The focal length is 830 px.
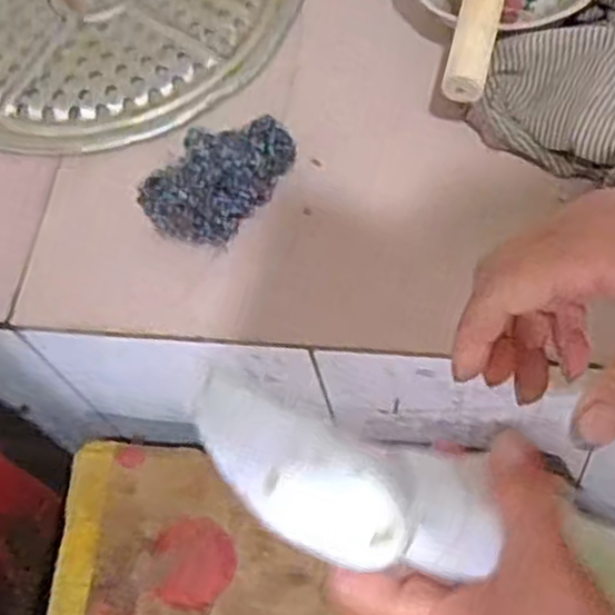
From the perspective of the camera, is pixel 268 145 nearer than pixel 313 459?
No

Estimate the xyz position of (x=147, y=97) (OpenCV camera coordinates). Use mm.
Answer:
(-113, -152, 647)

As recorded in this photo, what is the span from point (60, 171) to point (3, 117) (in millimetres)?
75

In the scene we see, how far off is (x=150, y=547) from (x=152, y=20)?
1.322ft

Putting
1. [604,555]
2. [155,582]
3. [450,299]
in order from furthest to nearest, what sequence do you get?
1. [155,582]
2. [450,299]
3. [604,555]

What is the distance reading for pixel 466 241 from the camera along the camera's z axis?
56.5cm

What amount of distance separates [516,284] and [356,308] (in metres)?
0.284

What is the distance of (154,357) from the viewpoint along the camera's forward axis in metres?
0.583

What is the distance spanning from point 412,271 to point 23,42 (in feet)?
1.168

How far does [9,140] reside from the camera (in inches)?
25.46

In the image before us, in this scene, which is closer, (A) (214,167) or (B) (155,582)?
(A) (214,167)

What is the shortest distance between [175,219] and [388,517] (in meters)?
0.371

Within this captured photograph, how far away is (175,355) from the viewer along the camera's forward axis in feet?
1.887

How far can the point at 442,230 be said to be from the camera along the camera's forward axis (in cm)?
57.8

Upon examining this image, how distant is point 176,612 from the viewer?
61.7 centimetres

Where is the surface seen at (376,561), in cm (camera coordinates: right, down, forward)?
(1.9, 7.0, 22.2)

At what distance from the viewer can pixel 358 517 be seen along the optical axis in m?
0.222

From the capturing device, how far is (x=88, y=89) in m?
0.657

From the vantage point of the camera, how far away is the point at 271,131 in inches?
22.39

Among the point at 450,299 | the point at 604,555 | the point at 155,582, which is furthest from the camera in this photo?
the point at 155,582

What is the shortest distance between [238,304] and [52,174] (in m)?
0.170

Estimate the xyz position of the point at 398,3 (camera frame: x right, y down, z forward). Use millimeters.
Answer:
(74, -233, 659)
